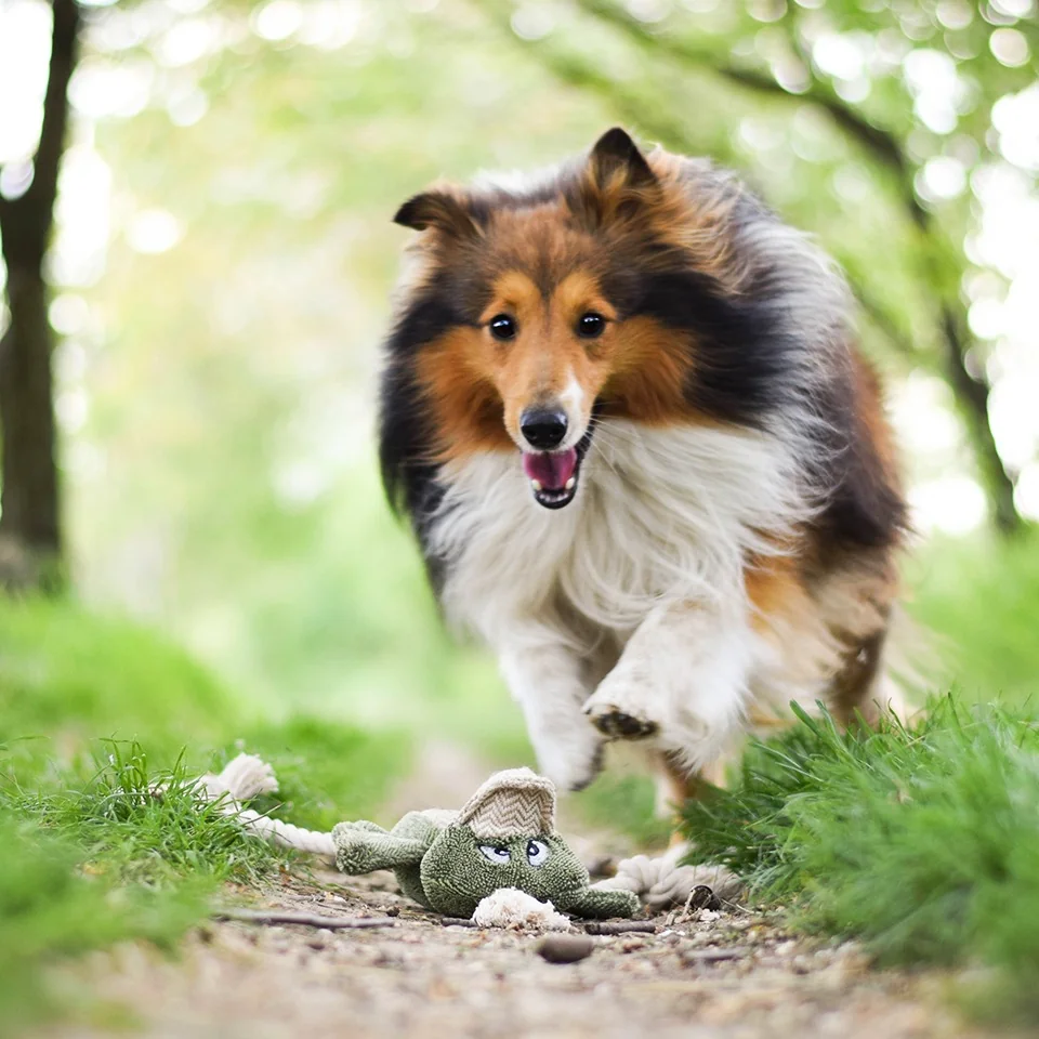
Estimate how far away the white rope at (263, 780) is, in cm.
351.0
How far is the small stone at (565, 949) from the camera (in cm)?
261.5
